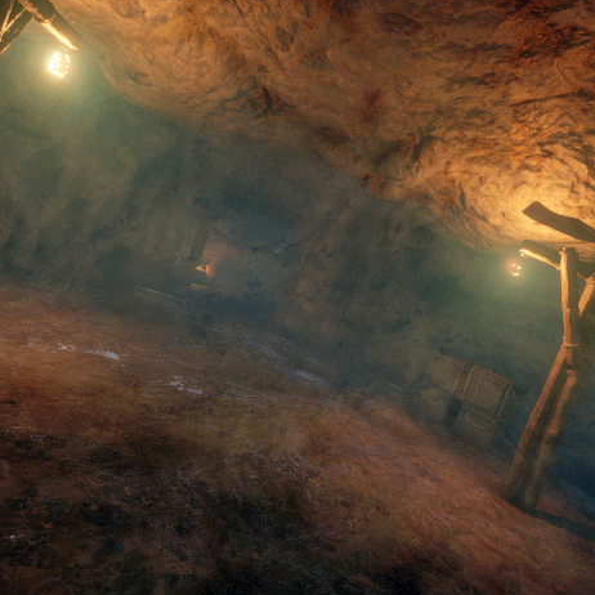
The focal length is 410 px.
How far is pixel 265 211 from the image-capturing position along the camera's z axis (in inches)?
781

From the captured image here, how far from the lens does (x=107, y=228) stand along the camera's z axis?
14150mm

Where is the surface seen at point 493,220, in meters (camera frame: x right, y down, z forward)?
(3.85, -1.49, 7.77)

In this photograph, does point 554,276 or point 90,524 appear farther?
point 554,276

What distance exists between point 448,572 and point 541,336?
1052cm

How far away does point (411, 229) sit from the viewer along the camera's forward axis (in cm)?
1322

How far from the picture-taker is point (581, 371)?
20.8ft

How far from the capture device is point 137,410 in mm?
5193

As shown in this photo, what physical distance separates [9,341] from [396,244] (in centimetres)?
1113

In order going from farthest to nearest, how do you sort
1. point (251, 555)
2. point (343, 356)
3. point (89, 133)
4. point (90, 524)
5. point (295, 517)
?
point (343, 356) → point (89, 133) → point (295, 517) → point (251, 555) → point (90, 524)

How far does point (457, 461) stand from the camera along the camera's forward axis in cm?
779

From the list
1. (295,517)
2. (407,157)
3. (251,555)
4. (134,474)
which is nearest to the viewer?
(251,555)

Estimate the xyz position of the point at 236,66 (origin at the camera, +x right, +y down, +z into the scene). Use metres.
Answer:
(-1.02, -3.95, 7.19)

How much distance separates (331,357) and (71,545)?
11573 millimetres

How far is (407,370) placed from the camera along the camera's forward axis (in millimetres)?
13769

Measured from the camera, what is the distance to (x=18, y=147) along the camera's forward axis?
10483mm

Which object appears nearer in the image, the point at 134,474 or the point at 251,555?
the point at 251,555

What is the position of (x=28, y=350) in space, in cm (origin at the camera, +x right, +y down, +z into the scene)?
(-357, 72, 582)

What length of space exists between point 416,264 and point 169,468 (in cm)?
1184

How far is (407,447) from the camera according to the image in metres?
7.48

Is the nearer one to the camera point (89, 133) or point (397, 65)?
point (397, 65)

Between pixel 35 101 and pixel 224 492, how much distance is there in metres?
9.39

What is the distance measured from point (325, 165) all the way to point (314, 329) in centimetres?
658
